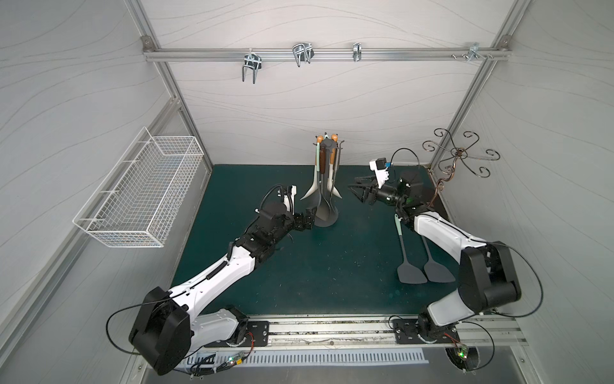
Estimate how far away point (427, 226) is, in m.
0.60
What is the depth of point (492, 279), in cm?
47.4
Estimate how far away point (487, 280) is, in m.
0.45
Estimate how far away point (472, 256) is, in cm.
45.7
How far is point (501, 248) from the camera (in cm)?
47.0
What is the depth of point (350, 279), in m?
0.87
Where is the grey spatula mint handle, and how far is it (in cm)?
(407, 274), 85.2 cm
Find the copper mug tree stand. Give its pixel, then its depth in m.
(451, 160), 0.862 m
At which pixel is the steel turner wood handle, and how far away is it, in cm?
(325, 144), 73.7 cm
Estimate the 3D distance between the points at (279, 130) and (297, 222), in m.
0.55
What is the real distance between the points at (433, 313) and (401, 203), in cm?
31.0
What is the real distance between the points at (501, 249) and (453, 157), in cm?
45.6
